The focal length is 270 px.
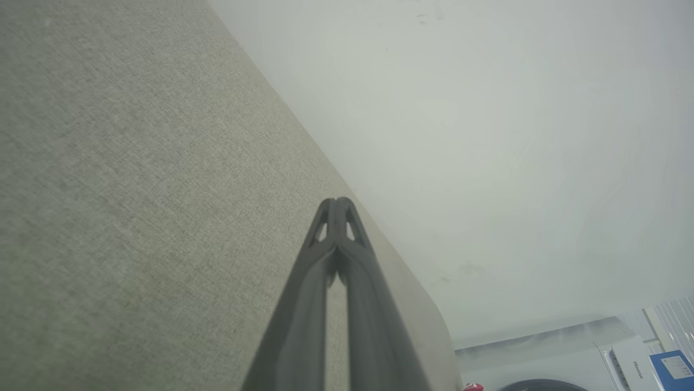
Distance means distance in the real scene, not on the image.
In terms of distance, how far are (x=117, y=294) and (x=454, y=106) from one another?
2.001ft

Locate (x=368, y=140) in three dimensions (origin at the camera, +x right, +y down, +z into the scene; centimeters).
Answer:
(5.2, -10.7, 62.8)

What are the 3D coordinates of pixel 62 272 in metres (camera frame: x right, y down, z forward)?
(-0.132, 0.040, 0.116)

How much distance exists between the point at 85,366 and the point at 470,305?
1093 millimetres

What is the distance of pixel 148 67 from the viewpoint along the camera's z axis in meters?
0.206

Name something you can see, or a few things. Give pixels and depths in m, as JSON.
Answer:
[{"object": "white appliance", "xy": [547, 369], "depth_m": 0.964}]

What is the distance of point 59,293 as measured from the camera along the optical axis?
0.113m

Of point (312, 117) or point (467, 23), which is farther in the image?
point (312, 117)

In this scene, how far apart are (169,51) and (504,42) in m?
0.558

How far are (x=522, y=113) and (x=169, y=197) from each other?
66.5 cm

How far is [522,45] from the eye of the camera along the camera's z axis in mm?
504

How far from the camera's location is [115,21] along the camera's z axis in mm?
198

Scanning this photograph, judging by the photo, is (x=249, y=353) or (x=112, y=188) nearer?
(x=112, y=188)

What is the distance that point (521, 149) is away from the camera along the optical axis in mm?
621

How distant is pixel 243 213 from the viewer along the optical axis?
0.223 metres

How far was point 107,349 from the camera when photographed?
11.9cm

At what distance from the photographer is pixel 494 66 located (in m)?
0.527

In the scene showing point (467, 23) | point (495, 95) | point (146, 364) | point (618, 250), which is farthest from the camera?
point (618, 250)
